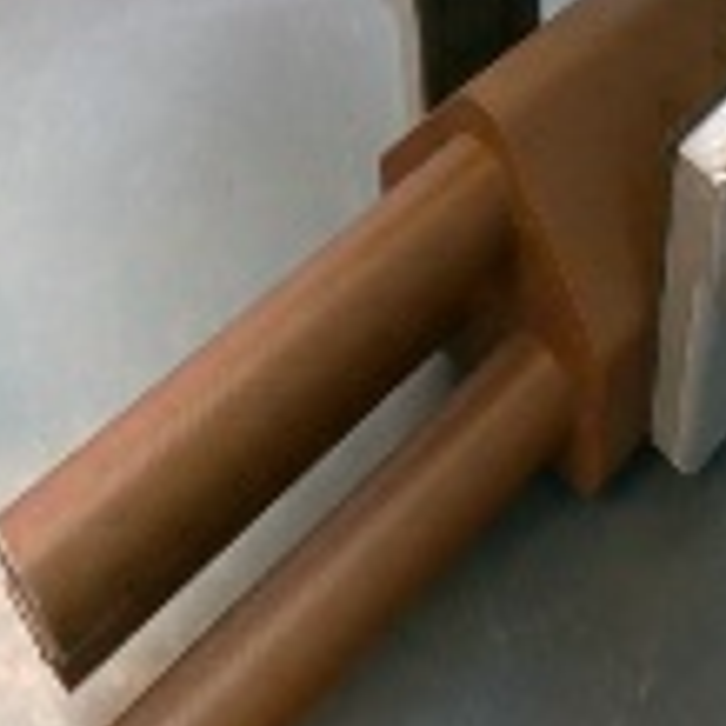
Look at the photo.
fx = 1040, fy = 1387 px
- Distance of the point at (x=722, y=309) from the lens?
- 118 mm
- What is the distance between the camera and the point at (x=316, y=56)?
- 201 mm
- Measure the straight-line distance from the point at (x=316, y=56) to the point at (x=722, y=309).
- 104 mm
- Say how much deeper the point at (x=609, y=536) sits than the point at (x=63, y=549).
- 25 mm
- Camera-to-point at (x=522, y=329) range?
- 134 mm
- please estimate depth for the point at (x=309, y=549)
- 122 mm
- How much distance separates the camera from the point at (x=56, y=276)?
- 177 mm
